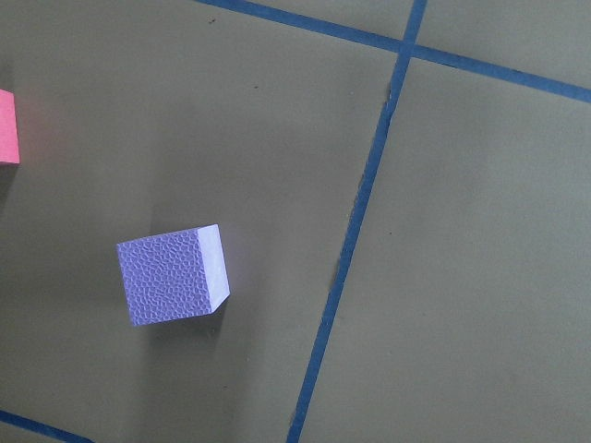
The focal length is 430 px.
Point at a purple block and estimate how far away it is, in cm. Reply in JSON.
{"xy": [170, 274], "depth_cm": 30.1}
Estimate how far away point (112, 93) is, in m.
0.36
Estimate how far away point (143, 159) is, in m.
0.36
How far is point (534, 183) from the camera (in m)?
0.34
